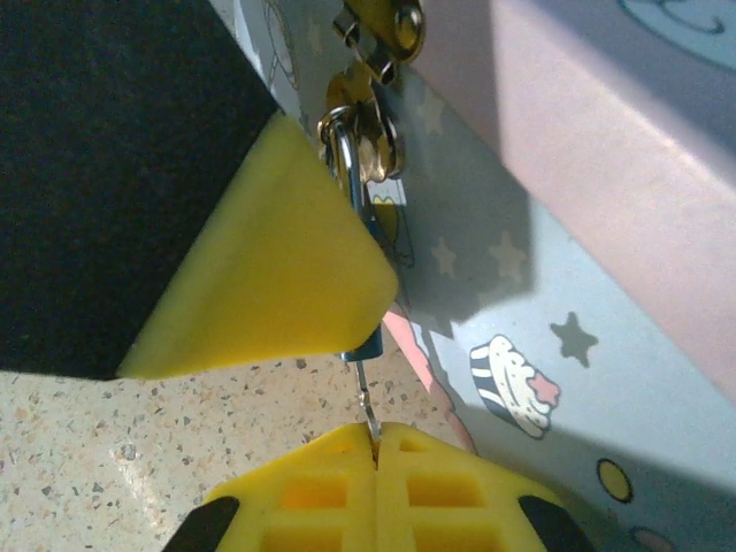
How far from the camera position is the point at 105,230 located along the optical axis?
0.04m

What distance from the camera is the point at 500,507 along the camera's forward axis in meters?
0.06

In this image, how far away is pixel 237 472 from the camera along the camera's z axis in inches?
5.44

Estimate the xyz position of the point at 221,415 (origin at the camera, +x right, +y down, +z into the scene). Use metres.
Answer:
(-0.048, 0.044, 0.146)

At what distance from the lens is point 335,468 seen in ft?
0.24

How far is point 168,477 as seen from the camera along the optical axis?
5.52 inches

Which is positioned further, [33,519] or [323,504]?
[33,519]

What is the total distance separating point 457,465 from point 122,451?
12.3 centimetres

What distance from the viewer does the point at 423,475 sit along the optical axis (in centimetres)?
7.1

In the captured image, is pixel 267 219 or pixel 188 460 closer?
pixel 267 219

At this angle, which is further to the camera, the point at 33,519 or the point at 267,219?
the point at 33,519

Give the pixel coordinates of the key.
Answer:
(366, 403)

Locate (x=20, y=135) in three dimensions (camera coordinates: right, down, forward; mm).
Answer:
(-31, -13, 39)

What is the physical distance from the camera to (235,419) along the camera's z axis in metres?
0.14

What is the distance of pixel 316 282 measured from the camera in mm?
61

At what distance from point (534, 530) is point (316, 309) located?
4.0 cm

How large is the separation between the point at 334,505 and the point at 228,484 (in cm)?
1.7

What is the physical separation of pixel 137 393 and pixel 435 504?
122 mm
